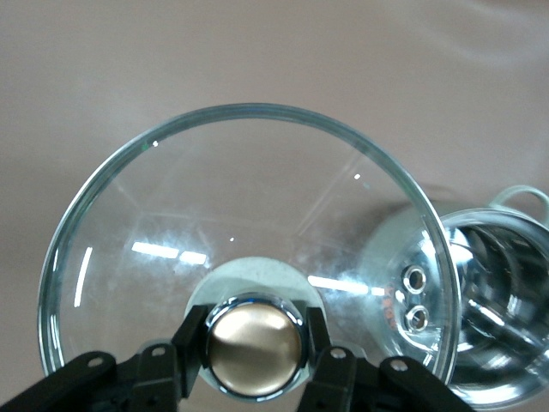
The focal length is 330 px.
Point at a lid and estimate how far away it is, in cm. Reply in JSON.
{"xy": [146, 227], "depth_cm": 23.6}
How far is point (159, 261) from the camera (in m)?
0.24
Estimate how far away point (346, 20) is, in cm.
48.8
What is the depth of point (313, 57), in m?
0.49
